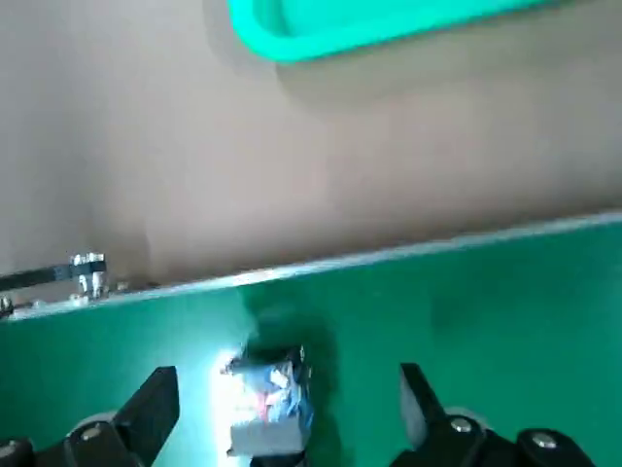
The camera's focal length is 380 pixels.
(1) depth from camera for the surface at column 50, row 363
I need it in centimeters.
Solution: 20.7
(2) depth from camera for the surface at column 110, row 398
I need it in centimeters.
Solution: 20.3
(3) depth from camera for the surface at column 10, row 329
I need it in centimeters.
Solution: 21.0
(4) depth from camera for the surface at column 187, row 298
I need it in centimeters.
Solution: 19.3
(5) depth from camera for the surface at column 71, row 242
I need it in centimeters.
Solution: 28.6
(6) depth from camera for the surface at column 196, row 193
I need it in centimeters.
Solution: 26.7
